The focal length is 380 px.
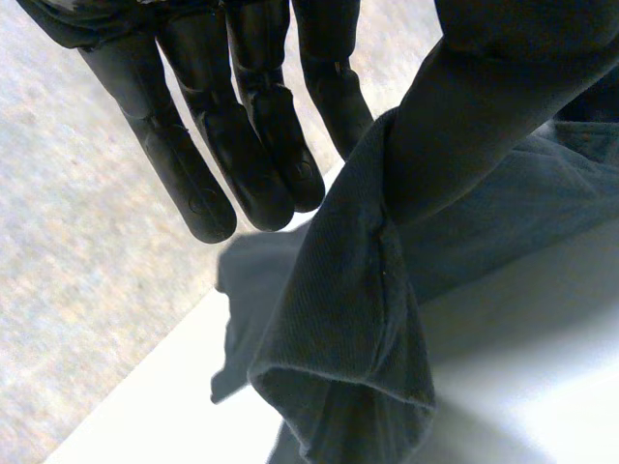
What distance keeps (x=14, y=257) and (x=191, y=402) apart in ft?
1.241

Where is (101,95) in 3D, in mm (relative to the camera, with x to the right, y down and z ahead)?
(-346, -232, 622)

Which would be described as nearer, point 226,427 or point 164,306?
point 226,427

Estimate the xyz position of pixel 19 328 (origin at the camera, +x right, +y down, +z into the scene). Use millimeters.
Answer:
(-453, 145, 586)

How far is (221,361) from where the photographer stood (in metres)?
0.478

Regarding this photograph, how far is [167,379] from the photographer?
54.3 centimetres

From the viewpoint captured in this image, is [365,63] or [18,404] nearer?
[18,404]

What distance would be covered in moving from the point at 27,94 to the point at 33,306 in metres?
0.330

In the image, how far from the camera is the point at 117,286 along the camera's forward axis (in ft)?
2.118

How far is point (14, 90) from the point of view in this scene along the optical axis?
0.571 metres

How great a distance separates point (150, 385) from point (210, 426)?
0.230 m

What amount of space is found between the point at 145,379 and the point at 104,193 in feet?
1.020

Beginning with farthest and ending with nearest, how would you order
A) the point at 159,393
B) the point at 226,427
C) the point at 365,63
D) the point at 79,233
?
1. the point at 365,63
2. the point at 79,233
3. the point at 159,393
4. the point at 226,427

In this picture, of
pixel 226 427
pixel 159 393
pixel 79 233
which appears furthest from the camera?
pixel 79 233

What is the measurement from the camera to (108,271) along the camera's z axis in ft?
2.095

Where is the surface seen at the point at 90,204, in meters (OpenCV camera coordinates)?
(-0.363, -0.051, 0.622)

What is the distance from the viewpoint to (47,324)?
602mm

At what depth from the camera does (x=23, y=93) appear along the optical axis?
57.6cm

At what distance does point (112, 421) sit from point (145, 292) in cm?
20.7

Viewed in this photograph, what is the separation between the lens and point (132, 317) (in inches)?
25.94

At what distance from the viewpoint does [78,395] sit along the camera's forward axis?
626 mm

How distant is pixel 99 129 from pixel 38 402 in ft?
1.484

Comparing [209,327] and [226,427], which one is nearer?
[226,427]
